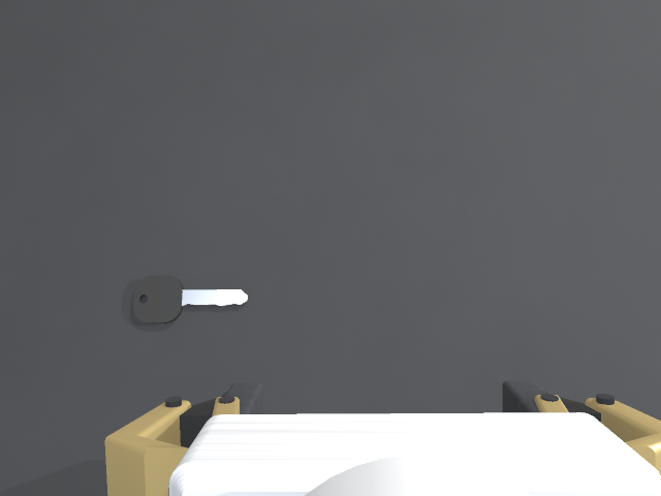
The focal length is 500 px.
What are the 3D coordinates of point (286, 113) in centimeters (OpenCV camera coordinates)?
(-2.3, -7.0, 26.2)

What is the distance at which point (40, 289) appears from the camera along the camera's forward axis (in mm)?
240

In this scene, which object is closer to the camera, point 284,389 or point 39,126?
point 284,389

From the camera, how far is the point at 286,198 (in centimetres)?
25.0

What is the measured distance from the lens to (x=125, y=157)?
257mm

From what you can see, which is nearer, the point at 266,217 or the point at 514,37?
the point at 266,217

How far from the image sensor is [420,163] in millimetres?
255

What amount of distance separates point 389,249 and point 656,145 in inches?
5.82

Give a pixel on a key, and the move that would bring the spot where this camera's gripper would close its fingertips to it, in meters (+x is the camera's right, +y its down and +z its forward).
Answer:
[175, 298], offset (-0.089, -0.029, 0.076)

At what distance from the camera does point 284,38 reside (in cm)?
27.4

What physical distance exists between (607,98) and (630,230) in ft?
0.24

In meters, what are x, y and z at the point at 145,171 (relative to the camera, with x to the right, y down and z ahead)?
(-0.094, -0.039, 0.255)

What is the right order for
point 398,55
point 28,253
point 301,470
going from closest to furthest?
point 301,470, point 28,253, point 398,55

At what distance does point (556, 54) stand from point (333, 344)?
195mm

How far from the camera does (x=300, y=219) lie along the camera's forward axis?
0.25 m

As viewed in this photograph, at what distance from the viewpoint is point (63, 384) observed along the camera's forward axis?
0.23 metres

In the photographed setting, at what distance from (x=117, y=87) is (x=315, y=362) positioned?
0.582 ft

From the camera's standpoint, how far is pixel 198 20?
0.28 metres
